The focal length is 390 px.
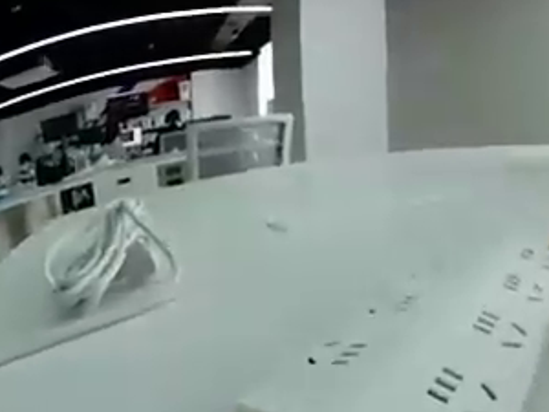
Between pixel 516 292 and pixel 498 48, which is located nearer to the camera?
pixel 516 292

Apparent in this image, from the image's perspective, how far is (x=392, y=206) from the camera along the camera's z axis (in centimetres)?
46.4

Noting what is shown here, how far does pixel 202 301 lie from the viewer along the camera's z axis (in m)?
0.269

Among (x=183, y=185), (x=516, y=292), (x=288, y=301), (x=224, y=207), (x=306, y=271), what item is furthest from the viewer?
(x=183, y=185)

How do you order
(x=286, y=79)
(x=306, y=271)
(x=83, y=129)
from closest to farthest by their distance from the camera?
(x=306, y=271) < (x=286, y=79) < (x=83, y=129)

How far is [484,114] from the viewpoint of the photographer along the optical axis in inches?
104.39

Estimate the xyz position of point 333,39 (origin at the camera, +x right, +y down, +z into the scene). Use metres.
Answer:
(0.360, -1.229, 2.653)

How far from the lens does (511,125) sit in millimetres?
2411

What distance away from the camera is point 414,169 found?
73.9cm

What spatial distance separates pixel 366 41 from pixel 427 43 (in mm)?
798

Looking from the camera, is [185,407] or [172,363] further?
[172,363]

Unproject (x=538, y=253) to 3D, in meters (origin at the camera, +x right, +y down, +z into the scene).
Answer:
(0.157, 0.025, 0.193)

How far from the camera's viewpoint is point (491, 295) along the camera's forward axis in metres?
0.150

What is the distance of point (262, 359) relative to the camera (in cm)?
18.9

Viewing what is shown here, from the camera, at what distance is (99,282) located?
29.2 cm

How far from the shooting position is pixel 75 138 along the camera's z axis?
4652 millimetres

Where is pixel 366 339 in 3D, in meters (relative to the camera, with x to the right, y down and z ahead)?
(0.032, 0.047, 0.129)

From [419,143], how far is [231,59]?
3588mm

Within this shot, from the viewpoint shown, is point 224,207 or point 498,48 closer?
point 224,207

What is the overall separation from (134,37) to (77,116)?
52.47 inches

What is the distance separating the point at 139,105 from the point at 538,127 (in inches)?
173.57

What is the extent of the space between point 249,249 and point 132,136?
4.808m

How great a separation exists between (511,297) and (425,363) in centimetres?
7.0
